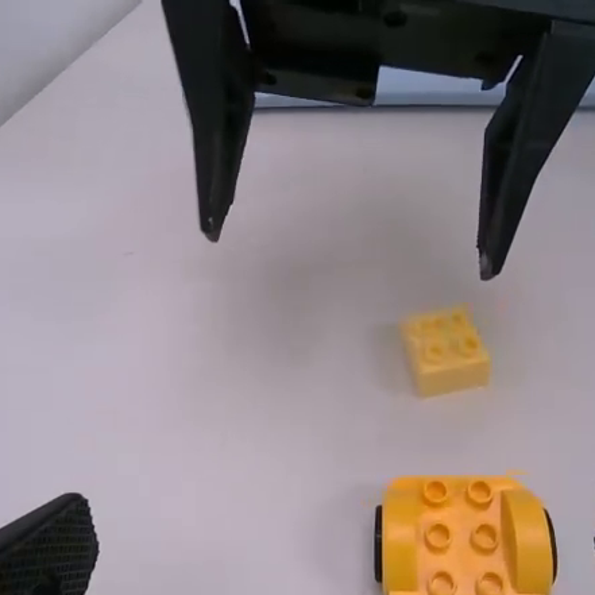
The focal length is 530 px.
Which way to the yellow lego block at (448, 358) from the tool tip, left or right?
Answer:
right
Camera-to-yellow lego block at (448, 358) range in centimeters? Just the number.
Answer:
23.8
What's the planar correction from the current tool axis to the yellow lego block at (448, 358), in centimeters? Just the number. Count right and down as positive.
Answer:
[4.6, 4.4]
